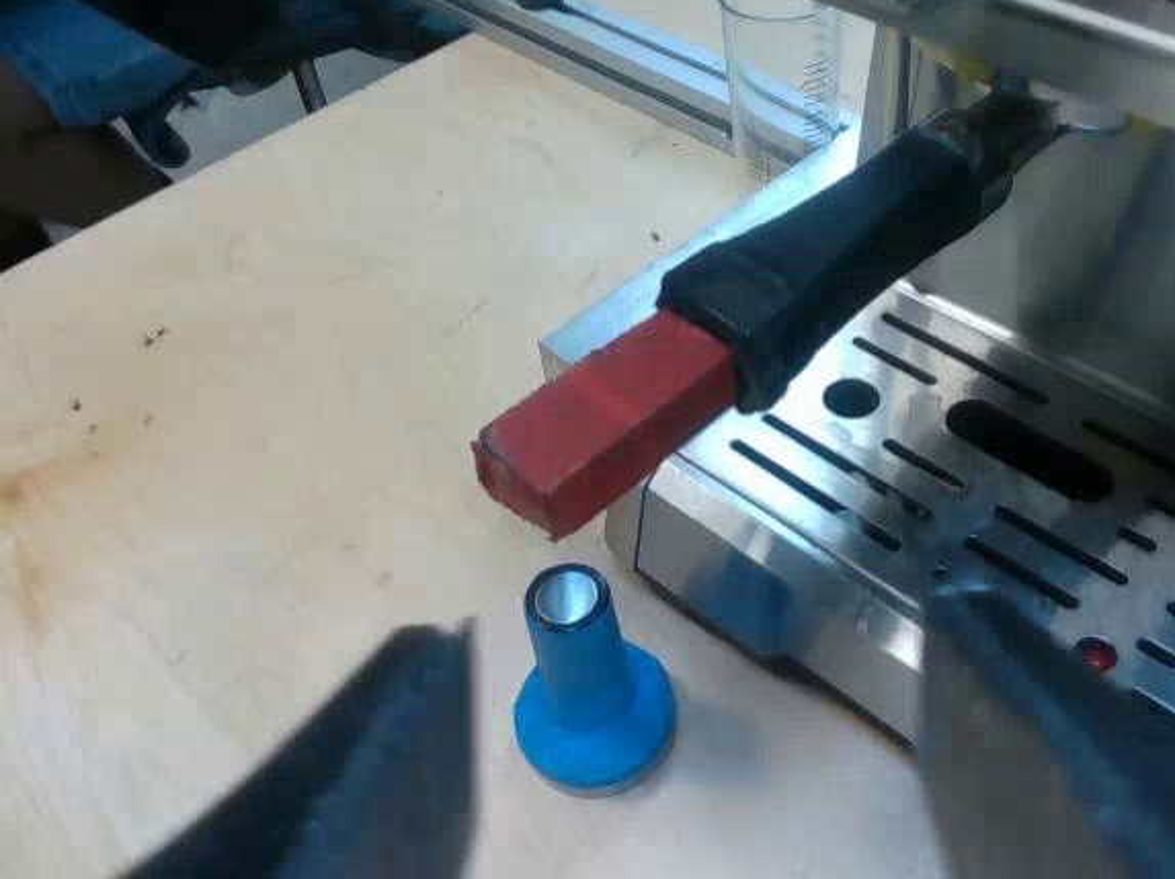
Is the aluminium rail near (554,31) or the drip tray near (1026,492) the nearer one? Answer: The drip tray.
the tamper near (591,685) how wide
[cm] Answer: Approx. 4.6cm.
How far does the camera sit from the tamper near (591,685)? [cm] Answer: Approx. 36.4cm.
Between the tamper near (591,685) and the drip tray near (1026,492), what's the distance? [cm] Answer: Approx. 14.3cm.
